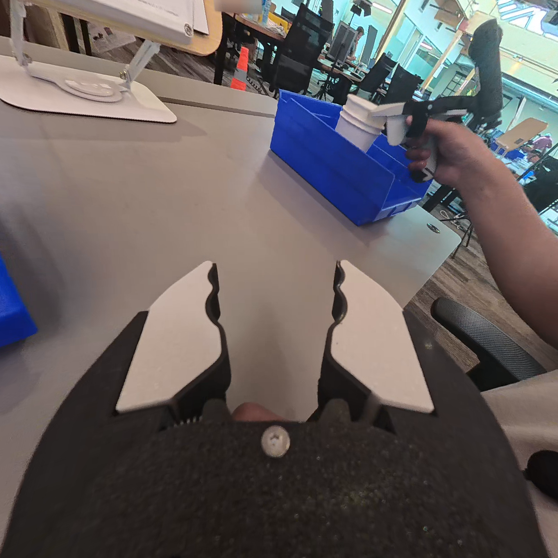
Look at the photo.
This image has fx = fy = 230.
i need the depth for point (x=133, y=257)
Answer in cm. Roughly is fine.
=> ~22 cm
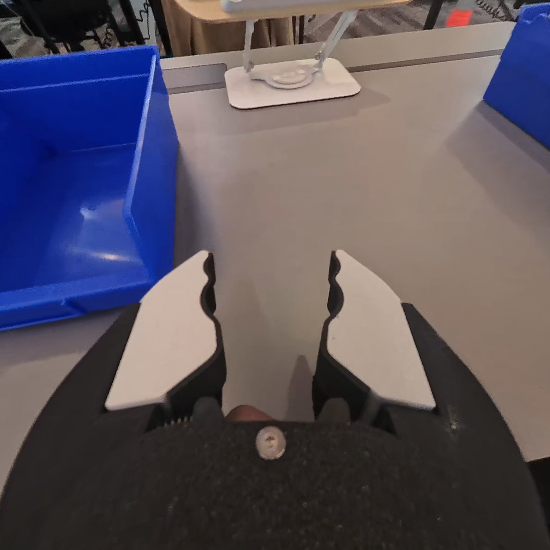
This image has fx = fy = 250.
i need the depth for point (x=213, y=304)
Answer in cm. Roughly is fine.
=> ~11 cm
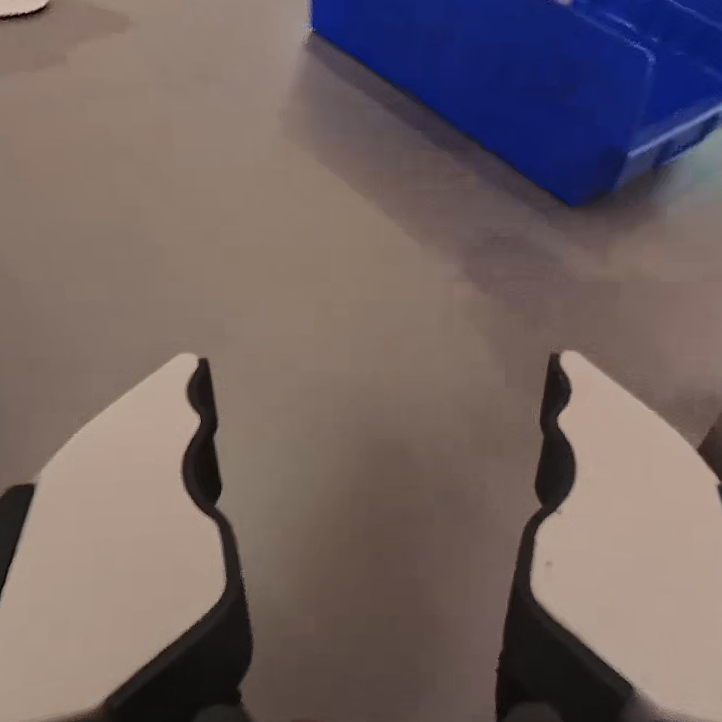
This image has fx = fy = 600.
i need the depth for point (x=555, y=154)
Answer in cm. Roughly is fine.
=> ~38 cm
